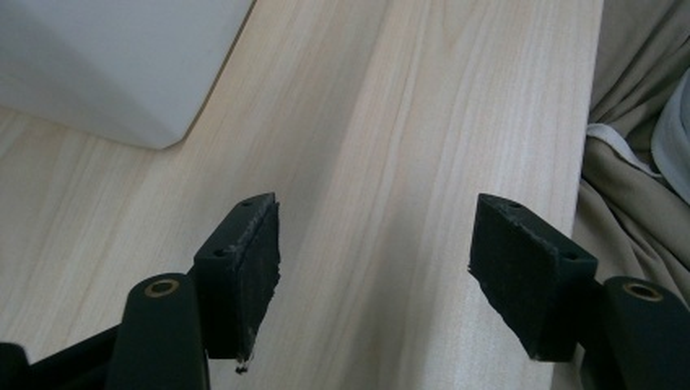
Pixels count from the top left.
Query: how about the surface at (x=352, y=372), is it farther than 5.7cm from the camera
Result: yep
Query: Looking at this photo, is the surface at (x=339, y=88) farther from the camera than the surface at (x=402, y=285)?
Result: yep
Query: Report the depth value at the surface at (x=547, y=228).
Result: around 8.1cm
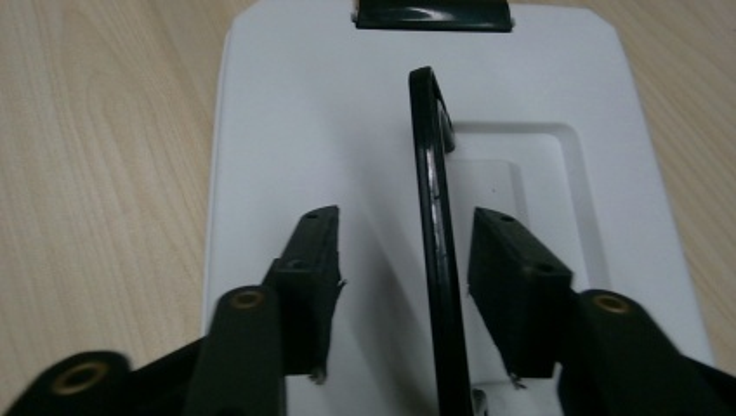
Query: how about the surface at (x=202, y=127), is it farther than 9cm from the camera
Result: yep
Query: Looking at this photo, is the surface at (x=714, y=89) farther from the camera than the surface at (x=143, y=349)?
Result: yep
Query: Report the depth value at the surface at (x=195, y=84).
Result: around 17.5cm
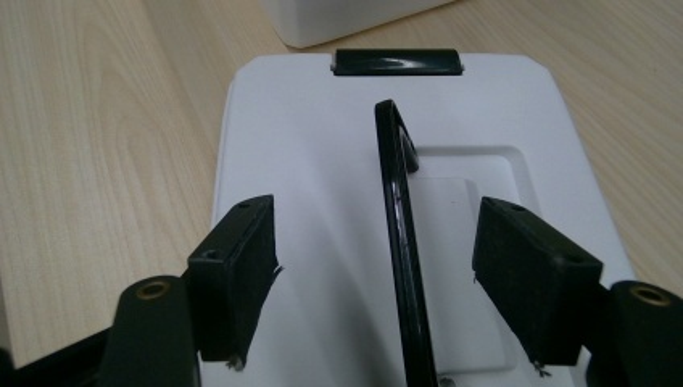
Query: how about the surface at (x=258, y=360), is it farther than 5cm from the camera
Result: yep
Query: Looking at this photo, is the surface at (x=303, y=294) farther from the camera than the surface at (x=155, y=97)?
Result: nope
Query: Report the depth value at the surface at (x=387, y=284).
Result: around 14.1cm
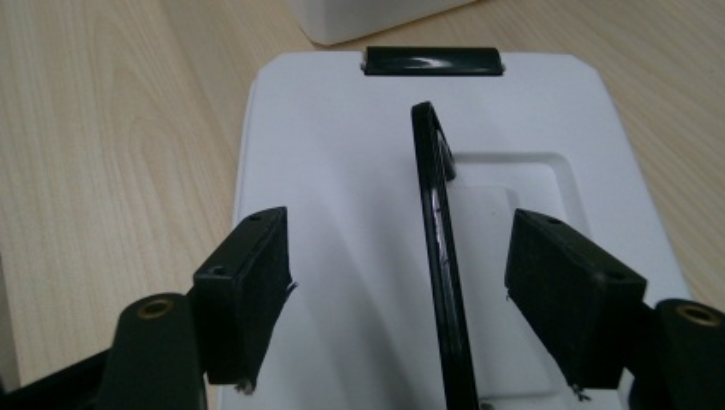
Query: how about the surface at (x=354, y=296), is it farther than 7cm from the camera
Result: yep
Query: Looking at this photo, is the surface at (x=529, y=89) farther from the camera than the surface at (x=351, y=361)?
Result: yep
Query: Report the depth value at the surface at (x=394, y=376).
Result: around 12.9cm
